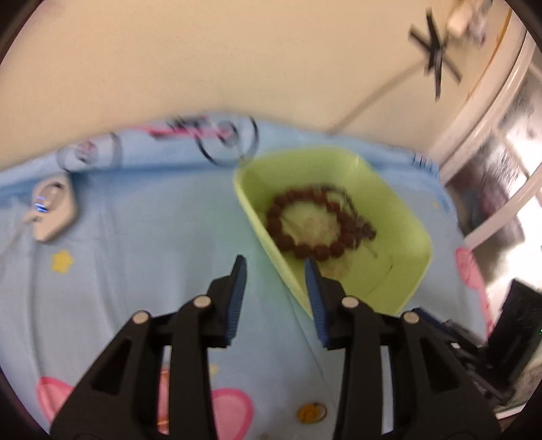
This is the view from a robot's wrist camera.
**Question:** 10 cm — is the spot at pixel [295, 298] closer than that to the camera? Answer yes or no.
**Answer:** no

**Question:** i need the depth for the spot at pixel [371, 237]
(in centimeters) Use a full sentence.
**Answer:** Looking through the camera, the spot at pixel [371, 237] is about 23.0 cm away.

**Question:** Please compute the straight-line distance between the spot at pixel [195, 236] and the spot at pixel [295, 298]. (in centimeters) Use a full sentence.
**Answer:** The spot at pixel [295, 298] lies at a distance from the spot at pixel [195, 236] of about 10.1 cm.

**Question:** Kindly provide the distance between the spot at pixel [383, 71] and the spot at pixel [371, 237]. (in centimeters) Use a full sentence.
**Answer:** The distance of the spot at pixel [383, 71] from the spot at pixel [371, 237] is about 23.5 cm.

